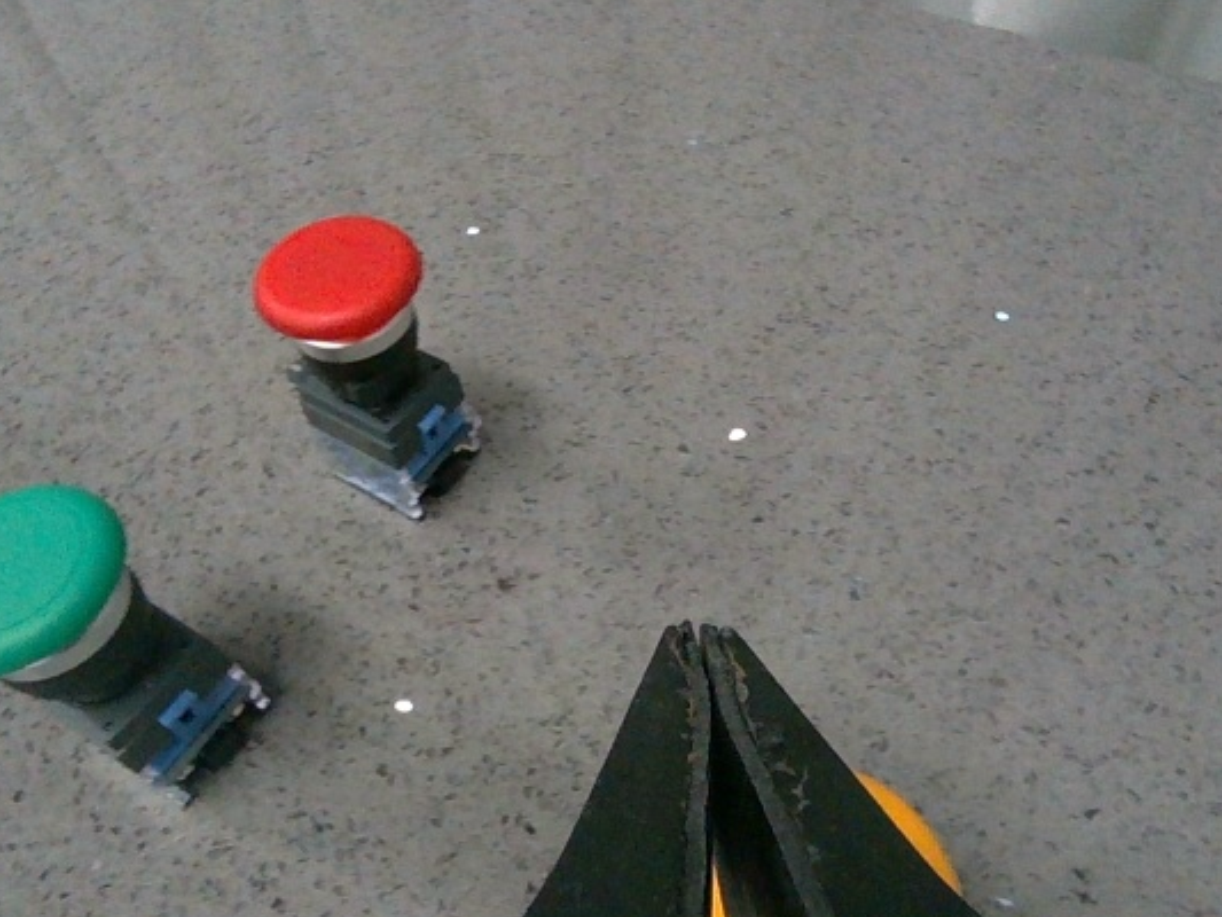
If the red button seen at (333, 283) started tipping sideways toward the green button seen at (12, 581), which side of the red button seen at (333, 283), right or left as the camera sees it, would need a brace?
(A) left (B) right
Answer:
A
If this photo were turned upside down, would the red button seen at (333, 283) show up to the left or right of the green button seen at (12, 581)?
(A) right (B) left
Answer:
B
